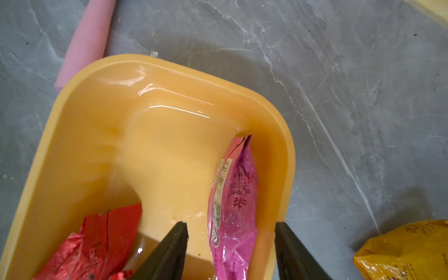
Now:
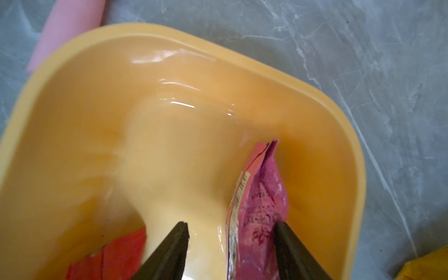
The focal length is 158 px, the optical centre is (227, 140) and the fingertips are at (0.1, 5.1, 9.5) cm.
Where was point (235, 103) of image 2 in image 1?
[211, 104]
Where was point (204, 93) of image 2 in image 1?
[184, 97]
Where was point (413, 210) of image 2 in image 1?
[375, 193]
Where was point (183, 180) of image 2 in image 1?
[171, 165]
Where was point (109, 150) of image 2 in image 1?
[112, 144]
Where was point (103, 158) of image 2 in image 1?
[108, 149]
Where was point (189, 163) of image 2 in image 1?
[176, 152]
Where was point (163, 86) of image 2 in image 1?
[152, 92]
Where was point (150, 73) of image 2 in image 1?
[139, 85]
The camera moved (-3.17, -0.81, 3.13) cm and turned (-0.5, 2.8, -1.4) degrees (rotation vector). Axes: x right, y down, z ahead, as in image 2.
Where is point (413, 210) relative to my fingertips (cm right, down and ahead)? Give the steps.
In image 1: (375, 193)
Lens distortion: small
With the camera's turn undone = (375, 193) rotated by (0.5, -2.8, 1.4) degrees = (359, 193)
Disparity in x = 359 - 413 = -54 px
Pixels from centre = 359 - 227 = 132 px
Depth = (focal length · move right - pixels from centre · move ahead) / disparity = (158 · (-3.17) - 132 · 3.13) / (-54) = (-500.86 - 413.16) / (-54) = -914.02 / (-54) = 16.9 cm
Right of the camera ≈ 20.0 cm
Down from the camera ≈ 7.0 cm
Offset = (right, down, depth) - fingertips = (20.0, 7.0, 16.9) - (0.1, 5.1, 9.5) = (19.9, 1.9, 7.4) cm
Would the fingertips close on that exact spot? no
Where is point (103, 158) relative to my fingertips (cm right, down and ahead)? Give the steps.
In image 1: (108, 149)
Lens distortion: small
With the camera's turn undone = (108, 149) rotated by (0.5, -2.8, 1.4) degrees = (95, 145)
Disparity in y = 145 - 158 = -13 px
Pixels from centre = 145 - 140 = 5 px
Depth = (focal length · move down - pixels from centre · move ahead) / disparity = (158 · (-0.81) - 5 · 3.13) / (-13) = (-127.98 - 15.65) / (-13) = -143.63 / (-13) = 11.0 cm
Right of the camera = (x - centre x) · depth / focal length = (103 - 227) · 11.0 / 158 = -8.6 cm
Down from the camera = (y - centre y) · depth / focal length = (158 - 140) · 11.0 / 158 = 1.3 cm
Offset = (right, down, depth) - fingertips = (-8.6, 1.3, 11.0) - (0.1, 5.1, 9.5) = (-8.7, -3.8, 1.5) cm
Would the fingertips close on that exact spot? no
